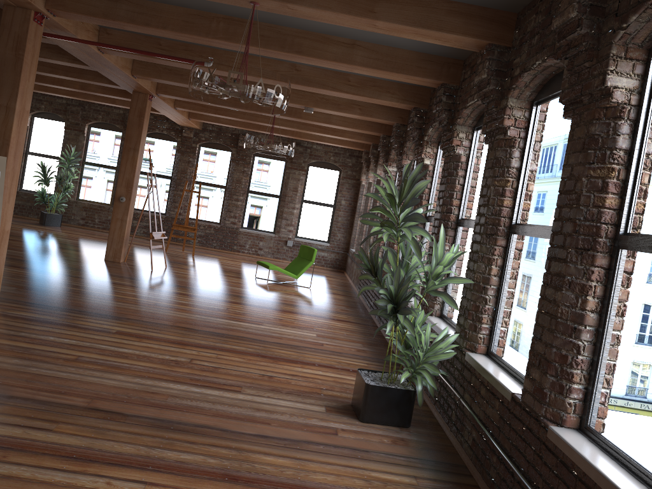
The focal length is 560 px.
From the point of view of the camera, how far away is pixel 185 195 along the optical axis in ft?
49.2

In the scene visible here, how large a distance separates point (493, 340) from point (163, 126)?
40.6 feet

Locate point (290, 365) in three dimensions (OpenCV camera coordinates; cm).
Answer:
(-36, 147, 562)

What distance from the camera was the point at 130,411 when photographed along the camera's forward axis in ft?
12.7

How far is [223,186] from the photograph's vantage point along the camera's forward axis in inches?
597

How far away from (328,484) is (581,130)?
2507 millimetres

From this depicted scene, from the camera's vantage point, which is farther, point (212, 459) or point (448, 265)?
point (448, 265)

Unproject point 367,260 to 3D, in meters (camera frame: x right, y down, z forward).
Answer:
(0.33, 0.34, 4.59)

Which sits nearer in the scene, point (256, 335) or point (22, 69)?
point (22, 69)

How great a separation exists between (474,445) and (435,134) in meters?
4.21

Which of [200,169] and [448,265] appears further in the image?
[200,169]

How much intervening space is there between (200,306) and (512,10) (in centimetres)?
534

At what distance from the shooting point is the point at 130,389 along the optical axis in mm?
4271

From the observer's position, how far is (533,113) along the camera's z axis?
14.2ft

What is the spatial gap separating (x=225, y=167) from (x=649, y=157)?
1316 centimetres

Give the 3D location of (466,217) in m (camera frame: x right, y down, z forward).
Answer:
(1.42, -0.01, 5.70)

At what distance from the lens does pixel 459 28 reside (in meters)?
4.45

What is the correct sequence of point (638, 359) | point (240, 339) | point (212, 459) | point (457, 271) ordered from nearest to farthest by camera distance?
point (638, 359) < point (212, 459) < point (457, 271) < point (240, 339)

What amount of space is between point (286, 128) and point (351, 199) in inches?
151

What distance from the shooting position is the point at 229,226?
15.1 m

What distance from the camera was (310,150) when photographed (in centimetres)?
1507

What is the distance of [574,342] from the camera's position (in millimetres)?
2959

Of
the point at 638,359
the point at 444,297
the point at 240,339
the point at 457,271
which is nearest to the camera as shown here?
the point at 638,359
